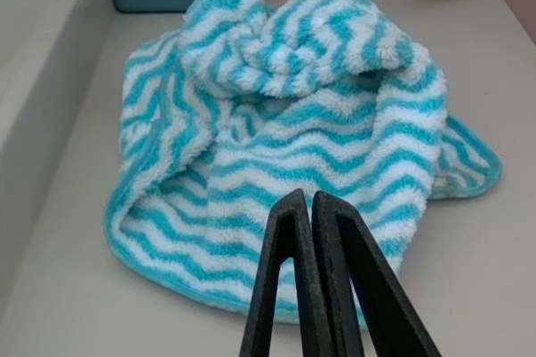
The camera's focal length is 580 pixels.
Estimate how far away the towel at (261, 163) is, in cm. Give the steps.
Real size ≈ 19.1 cm
Edge pixels: (135, 270), (410, 38)
Size in pixels = √((410 − 135)² + (270 − 38)²) = 360 px
Distance from the camera = focal length × real size ÷ size in pixels = 580 × 19.1 ÷ 360 = 30.8 cm
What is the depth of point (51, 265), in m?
0.319
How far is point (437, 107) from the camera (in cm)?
30.5
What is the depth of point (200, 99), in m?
0.346
